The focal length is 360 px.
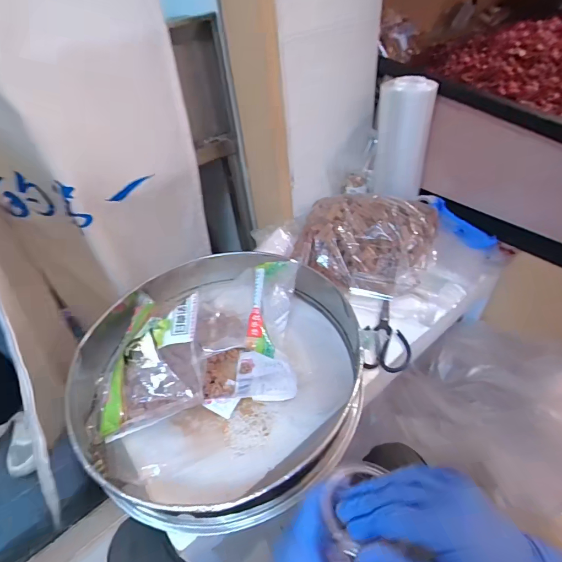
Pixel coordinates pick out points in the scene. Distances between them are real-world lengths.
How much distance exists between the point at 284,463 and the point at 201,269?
1.240ft

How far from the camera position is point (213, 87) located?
83.0cm

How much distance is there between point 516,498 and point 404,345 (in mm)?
284

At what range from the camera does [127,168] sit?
76.3 cm

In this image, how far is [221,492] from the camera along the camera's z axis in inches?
19.40

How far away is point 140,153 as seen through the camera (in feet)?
2.51

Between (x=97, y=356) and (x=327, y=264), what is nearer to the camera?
(x=97, y=356)

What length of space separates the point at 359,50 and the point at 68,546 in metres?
1.37

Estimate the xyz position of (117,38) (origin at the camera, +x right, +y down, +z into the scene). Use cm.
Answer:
(-29.0, -42.8, 64.2)

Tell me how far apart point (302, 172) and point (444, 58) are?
0.39 m

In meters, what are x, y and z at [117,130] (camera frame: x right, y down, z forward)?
(-0.324, -0.299, 0.721)

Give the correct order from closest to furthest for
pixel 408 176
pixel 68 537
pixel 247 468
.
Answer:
pixel 247 468 < pixel 408 176 < pixel 68 537

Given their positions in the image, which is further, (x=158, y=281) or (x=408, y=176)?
(x=408, y=176)

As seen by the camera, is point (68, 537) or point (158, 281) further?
point (68, 537)

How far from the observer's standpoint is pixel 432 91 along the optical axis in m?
0.69

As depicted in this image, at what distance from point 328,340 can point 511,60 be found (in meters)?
0.65

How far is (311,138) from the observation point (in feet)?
2.68

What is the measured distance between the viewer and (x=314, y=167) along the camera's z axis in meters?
0.85

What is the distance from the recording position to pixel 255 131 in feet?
2.63

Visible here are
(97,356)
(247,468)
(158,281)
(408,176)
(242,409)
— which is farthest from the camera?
(408,176)

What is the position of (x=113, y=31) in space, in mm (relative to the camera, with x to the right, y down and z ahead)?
(-292, -435, 634)

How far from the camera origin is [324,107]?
0.79m

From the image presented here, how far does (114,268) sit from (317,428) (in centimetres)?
58.3
